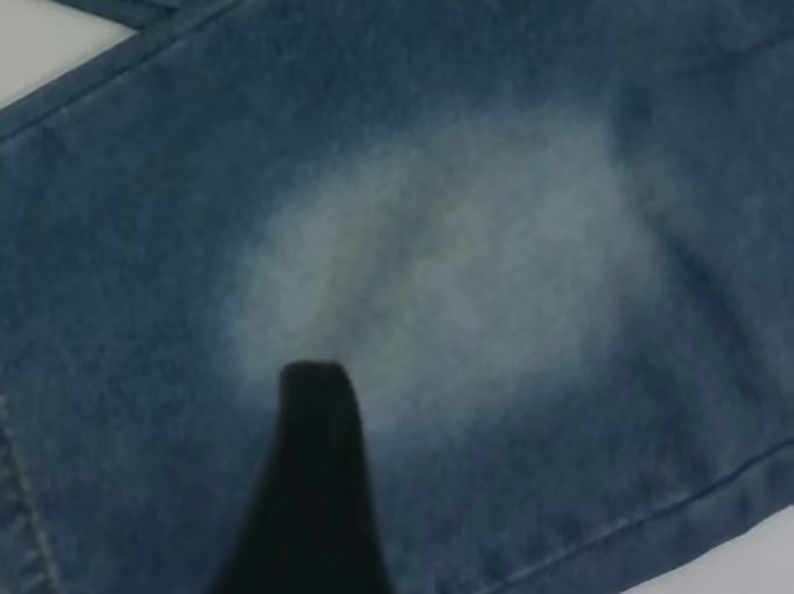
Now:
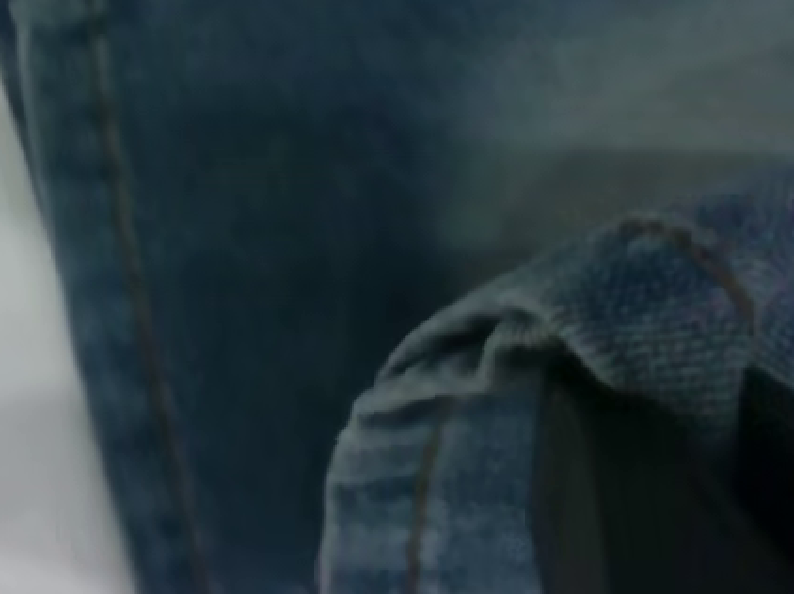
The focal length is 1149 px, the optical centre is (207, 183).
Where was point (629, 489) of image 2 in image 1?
on the gripper
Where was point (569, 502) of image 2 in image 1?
on the gripper
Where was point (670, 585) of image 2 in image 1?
on the gripper
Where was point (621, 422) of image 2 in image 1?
on the gripper
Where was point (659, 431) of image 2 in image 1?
on the gripper
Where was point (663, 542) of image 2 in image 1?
on the gripper
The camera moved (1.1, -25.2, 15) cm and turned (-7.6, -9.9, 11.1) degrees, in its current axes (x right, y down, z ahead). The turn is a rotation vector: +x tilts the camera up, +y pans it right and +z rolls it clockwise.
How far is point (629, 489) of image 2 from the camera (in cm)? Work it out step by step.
Match in image 1: it moves with the camera, so can't triangulate
Depth ≈ 9.9 cm
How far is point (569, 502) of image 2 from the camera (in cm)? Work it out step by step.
Match in image 1: it moves with the camera, so can't triangulate
Depth ≈ 11.0 cm
